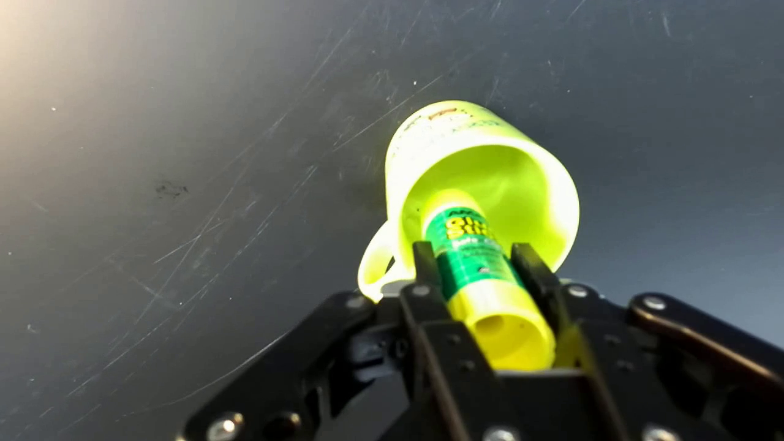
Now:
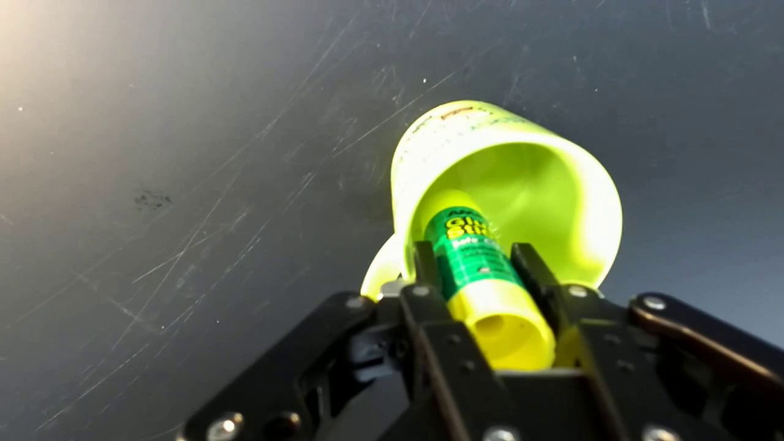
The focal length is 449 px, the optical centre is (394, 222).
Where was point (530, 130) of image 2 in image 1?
[504, 133]
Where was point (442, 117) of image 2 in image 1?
[429, 118]
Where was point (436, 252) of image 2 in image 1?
moved
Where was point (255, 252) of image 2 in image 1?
[263, 236]
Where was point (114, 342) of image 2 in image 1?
[137, 316]
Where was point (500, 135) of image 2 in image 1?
[478, 137]
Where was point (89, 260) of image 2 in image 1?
[115, 243]
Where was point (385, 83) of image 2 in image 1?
[379, 85]
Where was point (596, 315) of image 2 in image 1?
on the gripper
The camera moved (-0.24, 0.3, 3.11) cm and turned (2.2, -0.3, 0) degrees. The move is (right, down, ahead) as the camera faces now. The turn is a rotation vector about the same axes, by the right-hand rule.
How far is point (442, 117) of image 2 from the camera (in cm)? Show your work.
In image 1: (429, 118)
Lens distortion: small
Without the rotation = (429, 118) rotated by (-2.2, 0.3, 0) degrees = (431, 136)
Parallax in y = 136 − 117 = 19 px
Pixels from centre = 136 − 222 = -86 px
Depth = (focal length × move down − pixels from centre × move ahead) / parallax = (449 × 0.3 − (-86) × 3.11) / 19 = (134.7 − (-267.46)) / 19 = 402.16 / 19 = 21.2 cm
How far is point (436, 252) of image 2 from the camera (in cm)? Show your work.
In image 1: it moved, so can't triangulate
Depth by eye ≈ 17.3 cm
